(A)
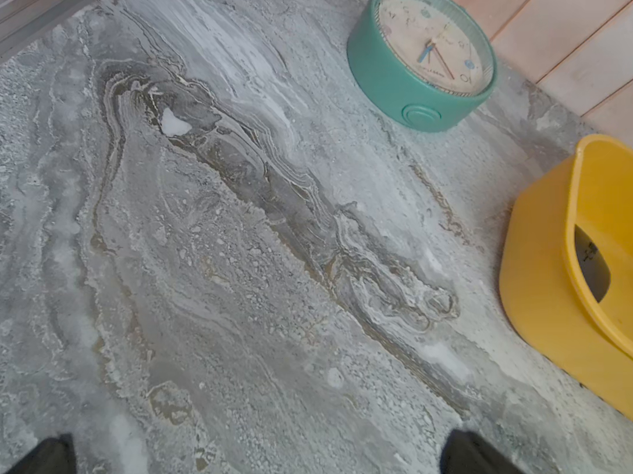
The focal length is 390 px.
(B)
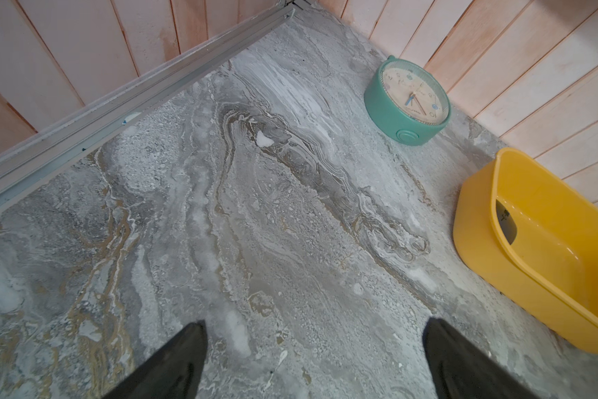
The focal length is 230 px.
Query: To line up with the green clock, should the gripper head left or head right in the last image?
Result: Right
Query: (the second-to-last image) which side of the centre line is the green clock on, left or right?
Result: Right
